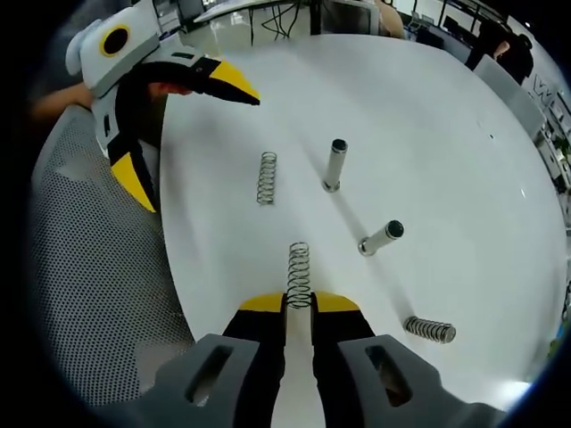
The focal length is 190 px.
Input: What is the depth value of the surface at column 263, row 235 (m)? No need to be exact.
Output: 0.16 meters
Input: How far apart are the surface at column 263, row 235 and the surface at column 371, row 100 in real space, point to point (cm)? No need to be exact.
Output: 25 centimeters
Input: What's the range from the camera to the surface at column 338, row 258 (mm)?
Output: 153 millimeters
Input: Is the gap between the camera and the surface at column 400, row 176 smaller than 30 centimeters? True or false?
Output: true
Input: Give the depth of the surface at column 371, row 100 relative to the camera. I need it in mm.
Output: 231 millimeters
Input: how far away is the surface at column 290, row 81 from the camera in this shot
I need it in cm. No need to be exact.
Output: 26 centimeters
